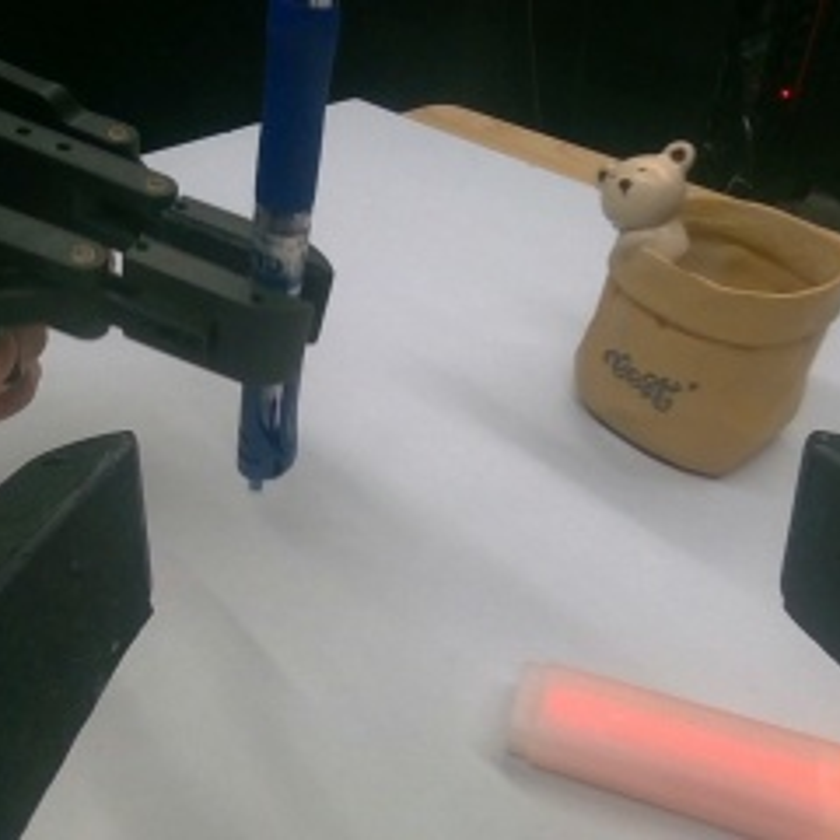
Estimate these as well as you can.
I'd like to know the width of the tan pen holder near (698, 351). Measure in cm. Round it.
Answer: Just about 7 centimeters.
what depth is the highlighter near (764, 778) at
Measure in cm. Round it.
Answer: It's about 18 centimeters away.
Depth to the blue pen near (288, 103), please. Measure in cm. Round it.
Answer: The depth is 13 centimeters.
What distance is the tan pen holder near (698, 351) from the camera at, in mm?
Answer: Close to 251 millimeters.
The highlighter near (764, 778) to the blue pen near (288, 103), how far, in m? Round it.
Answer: 0.18 meters or so.
